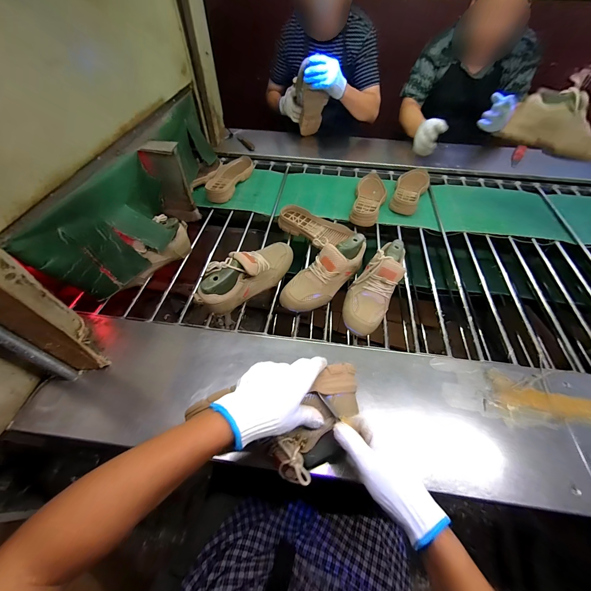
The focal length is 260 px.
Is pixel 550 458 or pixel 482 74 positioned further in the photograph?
pixel 482 74

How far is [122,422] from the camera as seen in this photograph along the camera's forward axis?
461 millimetres

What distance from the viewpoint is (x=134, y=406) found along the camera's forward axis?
0.481 metres

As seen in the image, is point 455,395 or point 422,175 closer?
point 455,395

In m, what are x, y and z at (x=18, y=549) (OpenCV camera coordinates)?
(-0.241, 0.221, 0.226)

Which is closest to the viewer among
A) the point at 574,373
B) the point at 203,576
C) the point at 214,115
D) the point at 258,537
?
the point at 203,576

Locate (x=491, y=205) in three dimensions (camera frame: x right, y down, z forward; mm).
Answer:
(718, -330, 952)

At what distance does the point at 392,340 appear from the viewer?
3.381ft

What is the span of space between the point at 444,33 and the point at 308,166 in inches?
29.37

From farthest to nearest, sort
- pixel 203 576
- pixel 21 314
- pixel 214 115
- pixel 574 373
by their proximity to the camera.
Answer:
1. pixel 214 115
2. pixel 574 373
3. pixel 203 576
4. pixel 21 314

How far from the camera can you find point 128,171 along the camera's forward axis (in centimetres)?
63.3

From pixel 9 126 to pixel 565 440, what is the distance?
1.068 metres

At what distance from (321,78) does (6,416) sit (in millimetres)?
1224

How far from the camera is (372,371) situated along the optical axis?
0.511 m

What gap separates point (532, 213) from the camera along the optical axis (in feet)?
3.039

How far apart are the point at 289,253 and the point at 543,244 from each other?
0.834 metres

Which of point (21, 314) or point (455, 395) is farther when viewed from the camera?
point (455, 395)

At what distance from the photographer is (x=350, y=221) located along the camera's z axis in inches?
33.66

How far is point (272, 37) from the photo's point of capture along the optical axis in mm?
1137

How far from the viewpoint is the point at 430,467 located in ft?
1.388

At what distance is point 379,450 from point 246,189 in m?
0.880

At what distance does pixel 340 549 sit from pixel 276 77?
166.1 cm

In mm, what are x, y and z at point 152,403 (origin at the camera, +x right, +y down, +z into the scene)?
(-268, 201, 484)
